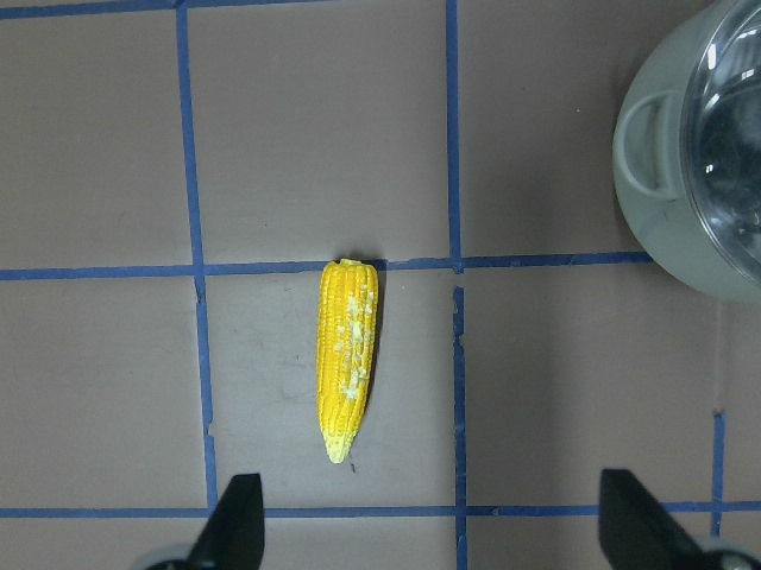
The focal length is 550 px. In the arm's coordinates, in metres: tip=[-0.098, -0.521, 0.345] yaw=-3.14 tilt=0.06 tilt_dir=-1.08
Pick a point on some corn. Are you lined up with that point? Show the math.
Corn: at (350, 282)
Going straight down, the gripper lands at: (411, 327)
Gap right in the image ≈ -0.052 m
Gap up in the image ≈ 0.045 m
Image right, in the arm's axes = (cos(yaw), sin(yaw)) = (cos(-3.14), sin(-3.14)) = (-1.000, -0.002)
Image up, in the arm's axes = (-sin(yaw), cos(yaw)) = (0.002, -1.000)
Move = gap right × image right + gap up × image up = -0.052 × (-1.000, -0.002) + 0.045 × (0.002, -1.000) = (0.052, -0.045) m
Target = tip + move = (-0.098, -0.521) + (0.052, -0.045) = (-0.046, -0.566) m
Distance to move = √(0.052² + (-0.045)²) = 0.069 m
Lined up (within 0.02 m)? 0.069 ≥ 0.02, so no
